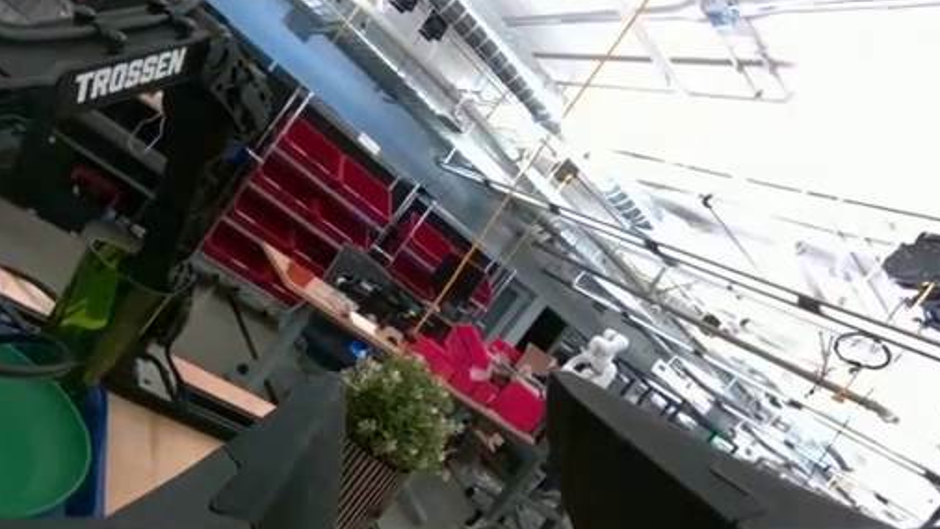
- Along the gripper's pointing direction, how far is the fingertip plane from the green plate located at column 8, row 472?
[1] 93 mm
[2] 263 mm
[3] 186 mm
[4] 132 mm
- 2
- Would you say the green plate is left or right of the gripper?
[1] left
[2] right
- 1
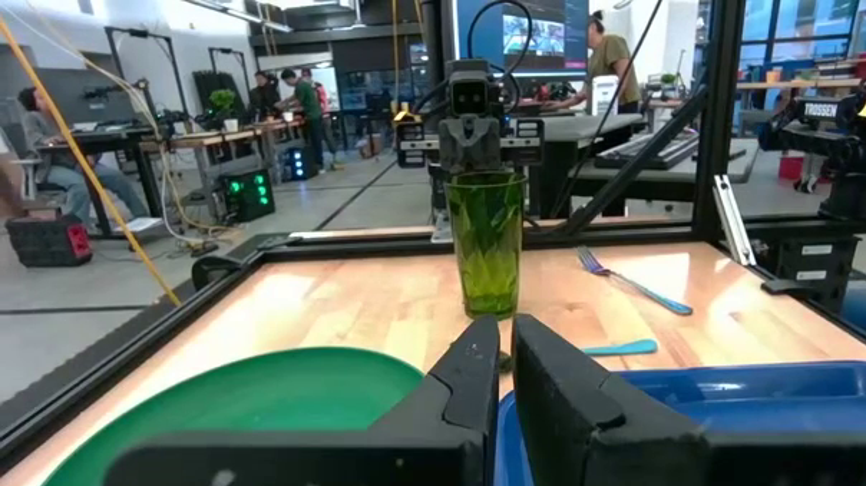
- Along the gripper's pointing direction, how far is the fingertip plane from the cup located at column 482, row 192?
[1] 380 mm
[2] 769 mm
- 1
